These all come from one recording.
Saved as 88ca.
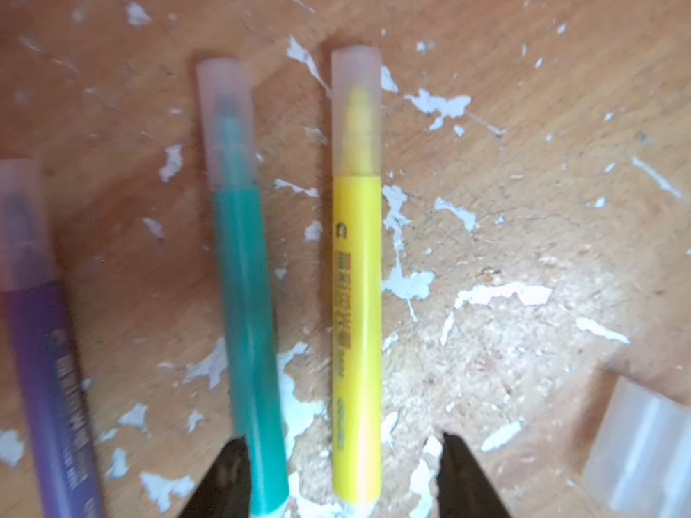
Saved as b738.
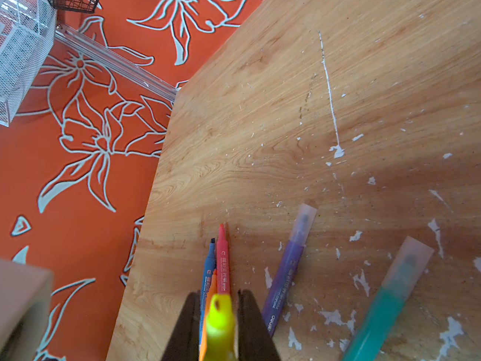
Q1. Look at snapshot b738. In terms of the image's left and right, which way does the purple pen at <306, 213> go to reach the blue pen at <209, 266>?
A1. left

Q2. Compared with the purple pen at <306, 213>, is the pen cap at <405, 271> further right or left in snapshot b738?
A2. right

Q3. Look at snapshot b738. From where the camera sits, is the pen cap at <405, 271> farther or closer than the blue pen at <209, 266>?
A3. closer

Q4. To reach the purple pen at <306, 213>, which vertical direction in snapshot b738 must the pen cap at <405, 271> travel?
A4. up

